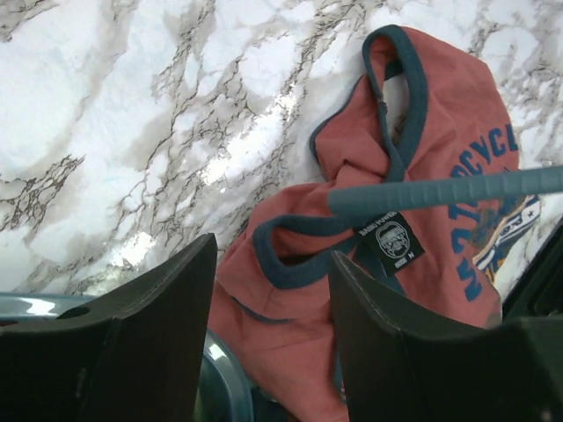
So how far away from us is the spot at pixel 140,30 in this picture? Answer in cm. About 27.8cm
Would the spot at pixel 204,389 be farther from the viewpoint than the spot at pixel 87,229? No
The spot at pixel 190,235 — depth? Answer in cm. About 28.1cm
What's the distance to the spot at pixel 320,141 from the camera position? Answer in cm. About 28.9cm
how far between the spot at pixel 140,30 and the spot at pixel 234,382
Answer in cm. About 27.7cm
